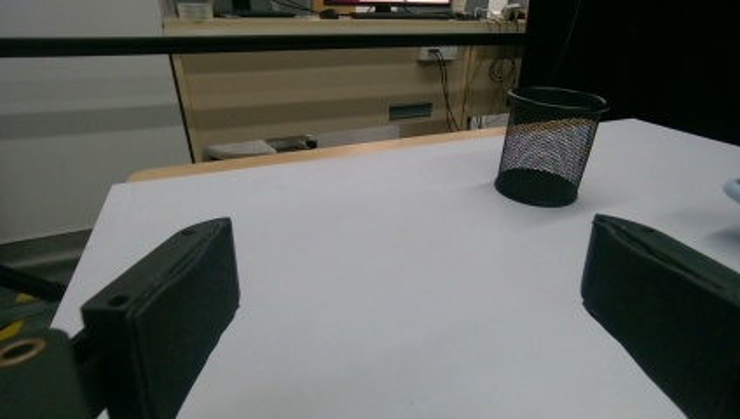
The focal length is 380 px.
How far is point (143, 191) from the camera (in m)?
0.384
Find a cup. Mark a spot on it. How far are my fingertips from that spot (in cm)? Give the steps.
Where the fingertips would meet: at (403, 234), depth ≈ 11.4 cm
Cup: at (554, 114), depth ≈ 32.7 cm
Ahead = object depth - fingertip depth = 32.7 - 11.4 = 21.3 cm
Right of the fingertips ≈ 14.9 cm
Down from the fingertips ≈ -9.0 cm
Total distance = √(ahead² + right² + down²) = √(21.3² + 14.9² + (-9.0)²) = 27.5 cm
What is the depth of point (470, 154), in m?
0.498
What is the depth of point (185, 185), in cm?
39.7
